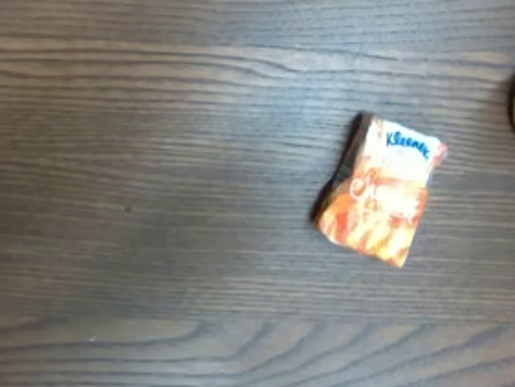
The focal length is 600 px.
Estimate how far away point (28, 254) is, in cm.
34.9
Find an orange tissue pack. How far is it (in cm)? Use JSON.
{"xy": [378, 189], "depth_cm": 32.4}
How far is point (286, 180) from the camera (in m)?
0.354
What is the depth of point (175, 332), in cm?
35.3
